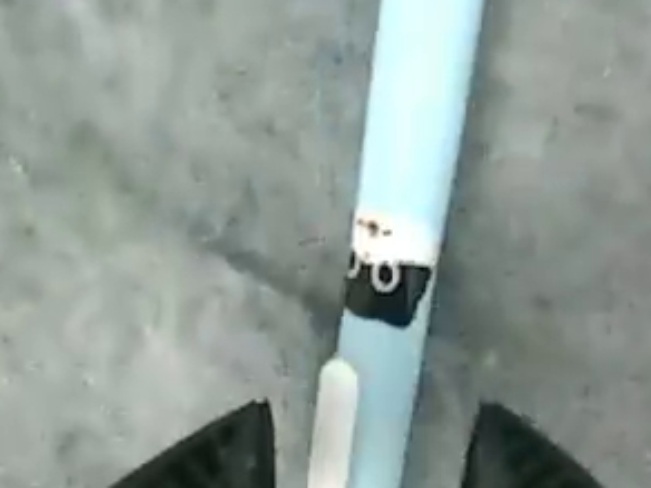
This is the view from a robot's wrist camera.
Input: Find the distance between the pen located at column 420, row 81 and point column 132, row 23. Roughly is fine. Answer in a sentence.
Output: distance from the pen located at column 420, row 81 to point column 132, row 23 is roughly 3cm
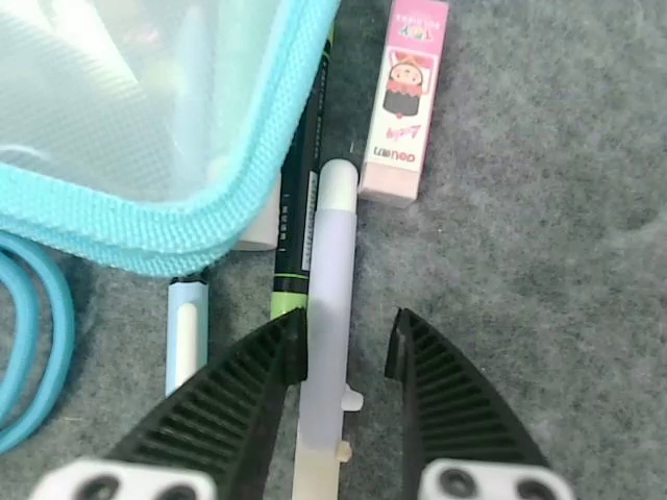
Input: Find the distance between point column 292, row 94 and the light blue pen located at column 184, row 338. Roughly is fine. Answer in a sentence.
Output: distance from point column 292, row 94 to the light blue pen located at column 184, row 338 is roughly 7cm
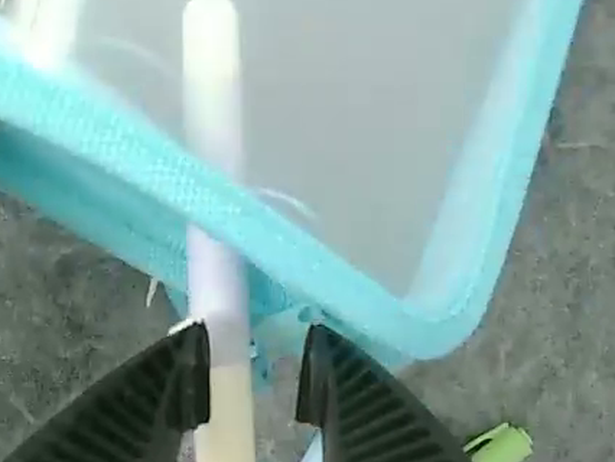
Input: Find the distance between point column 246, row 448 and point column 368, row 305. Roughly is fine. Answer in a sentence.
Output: distance from point column 246, row 448 to point column 368, row 305 is roughly 4cm
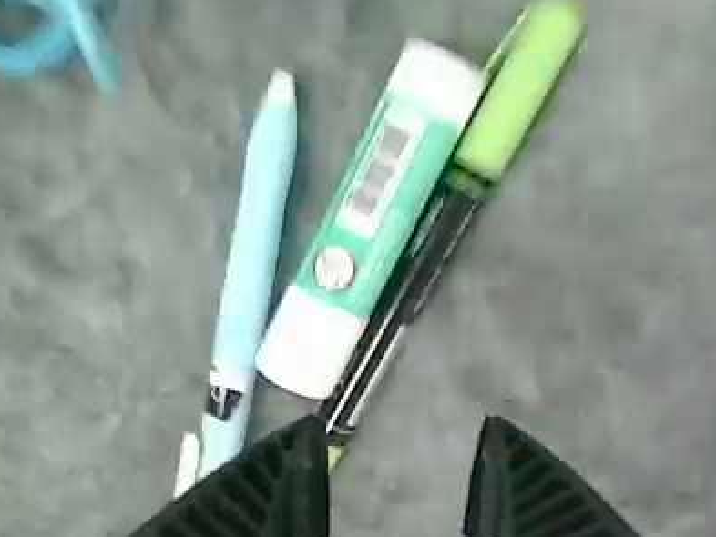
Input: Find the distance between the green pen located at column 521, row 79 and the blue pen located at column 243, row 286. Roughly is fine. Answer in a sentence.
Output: distance from the green pen located at column 521, row 79 to the blue pen located at column 243, row 286 is roughly 8cm
